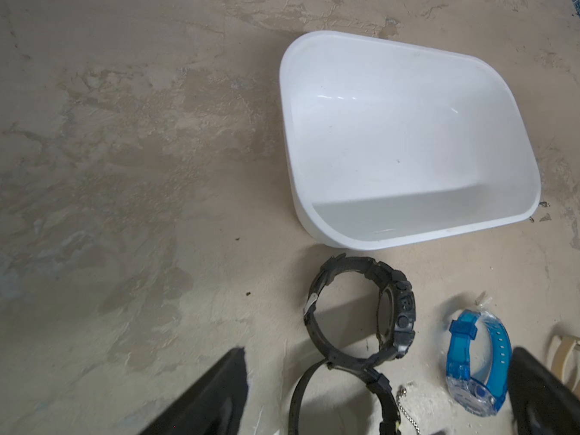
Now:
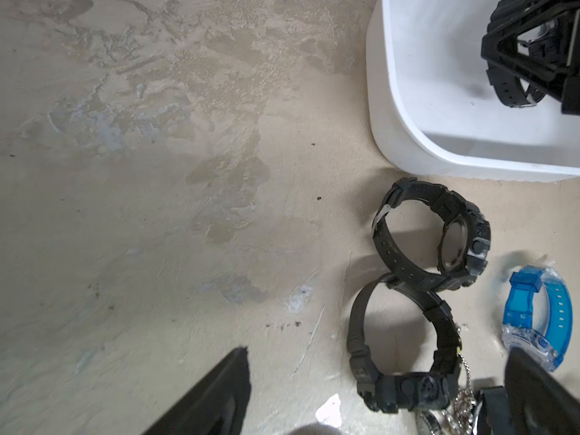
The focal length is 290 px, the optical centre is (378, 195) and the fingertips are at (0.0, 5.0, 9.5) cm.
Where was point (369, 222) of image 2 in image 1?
[303, 305]
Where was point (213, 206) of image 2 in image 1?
[131, 331]
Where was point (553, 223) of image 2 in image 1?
[488, 259]
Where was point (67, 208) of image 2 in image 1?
out of view
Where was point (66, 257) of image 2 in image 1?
out of view
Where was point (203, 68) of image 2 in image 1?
[109, 187]
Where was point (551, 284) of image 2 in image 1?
[490, 323]
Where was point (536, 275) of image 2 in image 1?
[471, 323]
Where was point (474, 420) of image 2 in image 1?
out of view
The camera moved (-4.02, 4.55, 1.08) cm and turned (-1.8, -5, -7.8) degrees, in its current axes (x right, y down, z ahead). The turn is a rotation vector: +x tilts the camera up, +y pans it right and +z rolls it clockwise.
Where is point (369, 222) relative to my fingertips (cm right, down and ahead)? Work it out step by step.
Match in image 1: (303, 305)
Lens distortion: small, but non-square pixels can throw off triangulation
Depth ≈ 21.7 cm
Right of the camera = (x - centre x) * depth / focal length = (369 - 378) * 21.7 / 290 = -0.7 cm
Down from the camera = (y - centre y) * depth / focal length = (222 - 195) * 21.7 / 290 = 2.0 cm
From the fingertips = (right, down, depth) - fingertips = (-0.7, 2.0, 21.7) - (0.0, 5.0, 9.5) = (-0.7, -3.0, 12.2) cm
Would the fingertips close on that exact spot? no
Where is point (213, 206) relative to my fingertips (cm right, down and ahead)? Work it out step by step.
Match in image 1: (131, 331)
Lens distortion: small, but non-square pixels can throw off triangulation
Depth ≈ 18.0 cm
Right of the camera = (x - centre x) * depth / focal length = (213 - 378) * 18.0 / 290 = -10.2 cm
Down from the camera = (y - centre y) * depth / focal length = (206 - 195) * 18.0 / 290 = 0.7 cm
From the fingertips = (right, down, depth) - fingertips = (-10.2, 0.7, 18.0) - (0.0, 5.0, 9.5) = (-10.2, -4.3, 8.5) cm
Would the fingertips close on that exact spot? no
